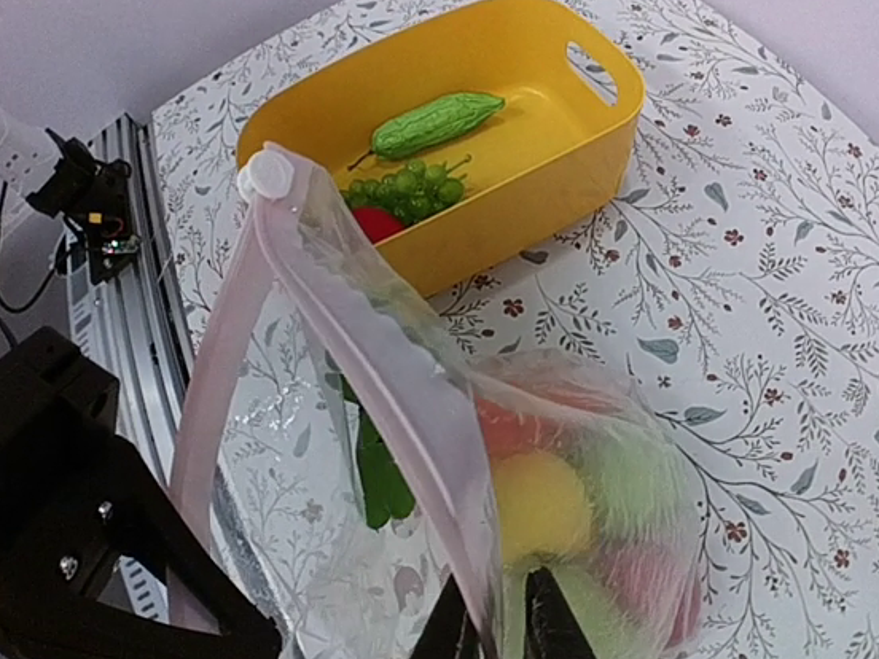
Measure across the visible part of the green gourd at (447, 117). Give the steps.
True size ~ 13.5 cm
Edges: (367, 153), (495, 97)
Size in pixels = sqrt((495 - 367)**2 + (153 - 97)**2) = 140 px
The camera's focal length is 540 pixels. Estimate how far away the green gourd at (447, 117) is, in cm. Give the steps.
Distance = focal length * true size / size in pixels = 540 * 13.5 / 140 = 52.1 cm
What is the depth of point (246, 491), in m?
0.40
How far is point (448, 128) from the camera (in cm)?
49.4
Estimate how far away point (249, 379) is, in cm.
43.9
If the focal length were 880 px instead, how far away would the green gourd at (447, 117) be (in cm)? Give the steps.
Distance = focal length * true size / size in pixels = 880 * 13.5 / 140 = 84.9 cm
